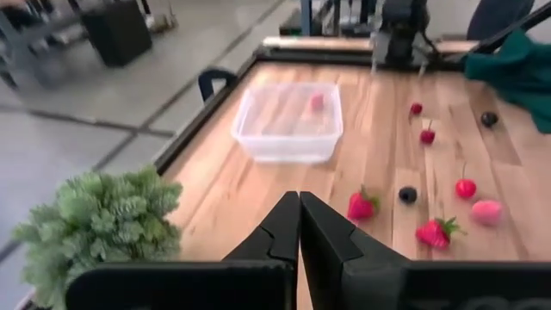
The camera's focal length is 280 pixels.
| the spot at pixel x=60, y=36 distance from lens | 330cm. |
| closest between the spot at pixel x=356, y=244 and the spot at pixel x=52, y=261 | The spot at pixel x=356, y=244. |
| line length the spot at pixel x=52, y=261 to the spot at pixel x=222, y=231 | 18cm. |
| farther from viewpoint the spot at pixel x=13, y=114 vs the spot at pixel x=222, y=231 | The spot at pixel x=13, y=114. |
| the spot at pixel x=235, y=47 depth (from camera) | 323cm. |
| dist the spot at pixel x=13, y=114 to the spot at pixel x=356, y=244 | 351cm. |
